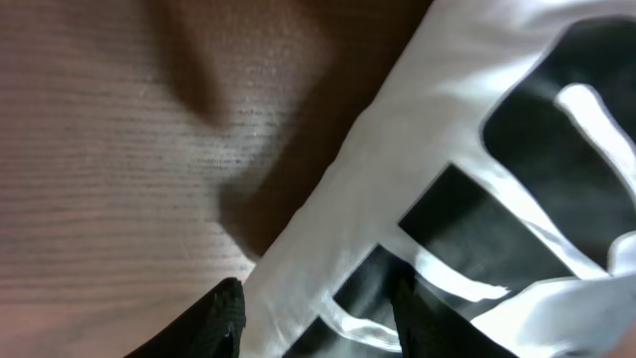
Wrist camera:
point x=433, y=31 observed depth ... 9.2cm
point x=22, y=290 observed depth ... 14.1cm
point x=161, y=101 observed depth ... 11.3cm
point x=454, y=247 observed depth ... 8.7cm
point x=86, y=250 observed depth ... 13.7cm
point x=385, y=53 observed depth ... 12.1cm
